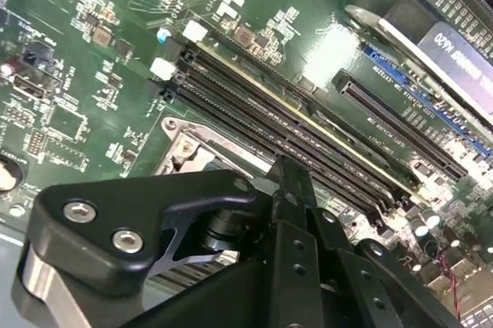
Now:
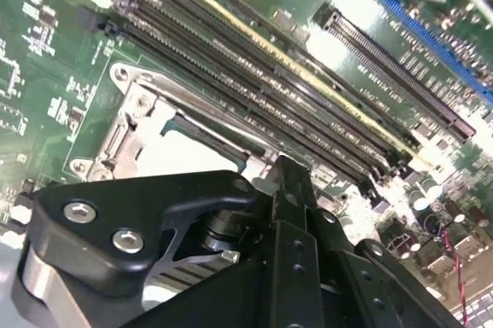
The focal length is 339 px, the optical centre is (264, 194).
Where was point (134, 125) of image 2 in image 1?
[178, 166]
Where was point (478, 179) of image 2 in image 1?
[472, 209]
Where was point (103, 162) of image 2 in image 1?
hidden
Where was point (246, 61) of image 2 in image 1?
[275, 115]
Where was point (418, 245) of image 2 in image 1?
[419, 266]
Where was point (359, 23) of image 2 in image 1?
[369, 86]
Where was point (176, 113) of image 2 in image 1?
[215, 157]
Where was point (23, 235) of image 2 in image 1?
hidden
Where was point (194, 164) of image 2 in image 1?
hidden
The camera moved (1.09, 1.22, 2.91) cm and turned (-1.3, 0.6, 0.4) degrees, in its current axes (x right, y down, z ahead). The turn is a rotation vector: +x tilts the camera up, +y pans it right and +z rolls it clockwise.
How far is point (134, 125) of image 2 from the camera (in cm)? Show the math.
Same point in image 1: (178, 166)
Lens distortion: small
Without the rotation = (178, 166) rotated by (1.3, -0.6, -0.4) degrees = (174, 159)
Shift in x = 174 - 134 = 40 px
Pixels from centre = 174 - 264 = -90 px
Depth = (focal length * move right - pixels from centre * move ahead) / shift = (339 * 1.09 - (-90) * 2.91) / 40 = (369.51 - (-261.9)) / 40 = 631.41 / 40 = 15.8 cm
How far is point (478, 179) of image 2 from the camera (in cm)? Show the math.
Same point in image 1: (472, 209)
Lens distortion: small
Without the rotation = (472, 209) rotated by (1.3, -0.6, -0.4) degrees = (467, 200)
Shift in y = 200 - 179 = 21 px
Pixels from centre = 200 - 194 = 6 px
Depth = (focal length * move down - pixels from centre * move ahead) / shift = (339 * 1.22 - 6 * 2.91) / 21 = (413.58 - 17.46) / 21 = 396.12 / 21 = 18.9 cm
